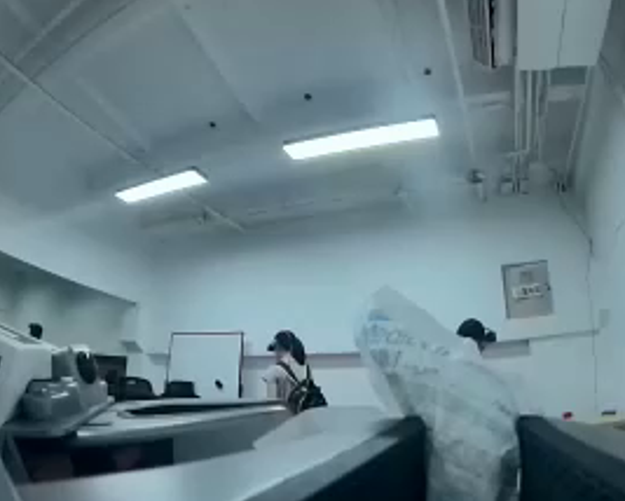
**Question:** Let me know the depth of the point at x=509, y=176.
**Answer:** Around 3083 millimetres.

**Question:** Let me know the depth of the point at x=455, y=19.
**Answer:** Around 2069 millimetres.

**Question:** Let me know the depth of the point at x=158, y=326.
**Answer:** Around 5123 millimetres.

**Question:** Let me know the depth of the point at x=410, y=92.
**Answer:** Around 2788 millimetres.

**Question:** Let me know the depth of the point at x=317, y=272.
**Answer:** Around 4125 millimetres.

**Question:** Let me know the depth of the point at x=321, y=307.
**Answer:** Around 3974 millimetres.

